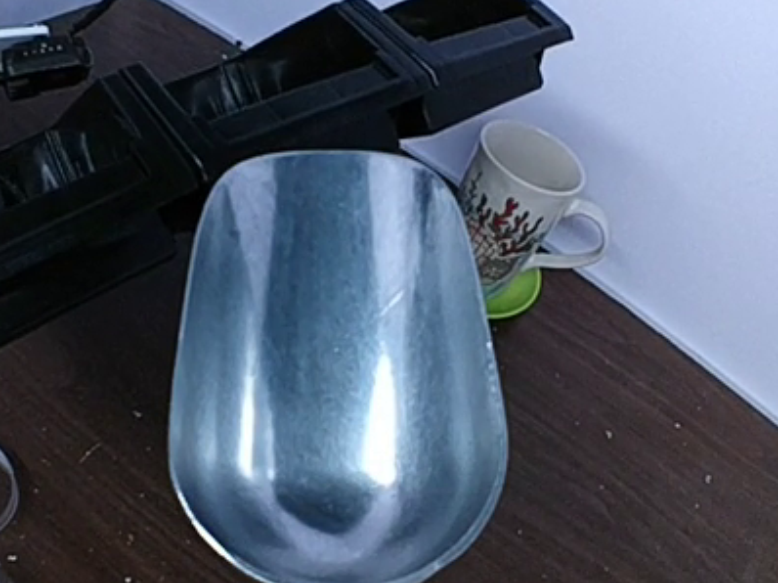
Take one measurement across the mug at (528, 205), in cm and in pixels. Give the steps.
True size: about 13.5 cm
Endpoints: (500, 120), (549, 267)
Size in the image = sqrt((549 - 500)^2 + (267 - 120)^2) = 155 px
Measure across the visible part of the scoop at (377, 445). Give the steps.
True size: about 5.7 cm
Endpoints: (171, 445), (505, 445)
Size in the image = 505 - 171 = 334 px
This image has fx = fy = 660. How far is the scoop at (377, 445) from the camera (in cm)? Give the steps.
Distance = focal length * true size / size in the image = 660 * 5.7 / 334 = 11.3 cm
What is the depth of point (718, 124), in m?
0.515
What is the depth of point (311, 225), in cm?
14.4
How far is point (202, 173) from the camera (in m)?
0.233
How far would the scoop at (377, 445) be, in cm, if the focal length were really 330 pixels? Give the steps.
Distance = focal length * true size / size in the image = 330 * 5.7 / 334 = 5.6 cm
